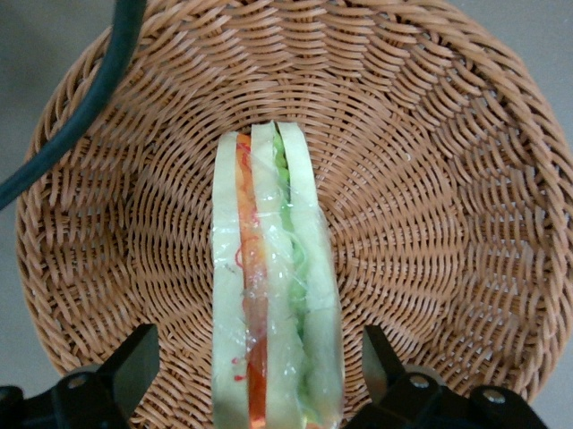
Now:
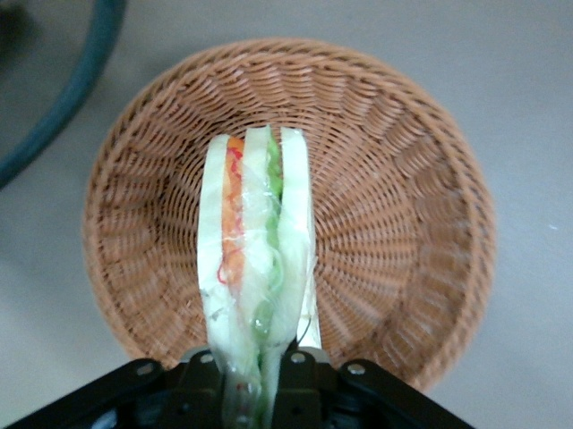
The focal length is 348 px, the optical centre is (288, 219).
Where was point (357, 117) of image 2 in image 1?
[384, 80]
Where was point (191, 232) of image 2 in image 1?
[169, 242]
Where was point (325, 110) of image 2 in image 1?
[340, 74]
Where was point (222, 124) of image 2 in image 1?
[204, 99]
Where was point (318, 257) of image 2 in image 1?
[337, 267]
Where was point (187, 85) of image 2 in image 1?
[153, 37]
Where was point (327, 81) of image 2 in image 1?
[347, 26]
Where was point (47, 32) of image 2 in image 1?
out of view
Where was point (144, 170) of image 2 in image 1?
[101, 162]
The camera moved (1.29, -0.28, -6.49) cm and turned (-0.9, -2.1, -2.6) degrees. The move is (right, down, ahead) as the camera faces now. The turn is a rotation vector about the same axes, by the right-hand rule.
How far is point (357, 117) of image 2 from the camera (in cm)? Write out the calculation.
In image 1: (384, 80)
Lens distortion: small
With the camera's turn undone = (384, 80) rotated by (0.9, 2.1, 2.6) degrees = (405, 77)
Shift in x = 405 - 357 = 48 px
Pixels from centre = 405 - 288 = 117 px
Depth = (focal length * move right - pixels from centre * move ahead) / shift = (348 * 1.29 - 117 * (-6.49)) / 48 = (448.92 - (-759.33)) / 48 = 1208.25 / 48 = 25.2 cm
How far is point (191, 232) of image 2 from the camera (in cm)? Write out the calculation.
In image 1: (169, 242)
Lens distortion: small
With the camera's turn undone = (169, 242) rotated by (0.9, 2.1, 2.6) degrees = (182, 231)
Shift in x = 182 - 191 = -9 px, too small to triangulate
Depth: about 29.3 cm
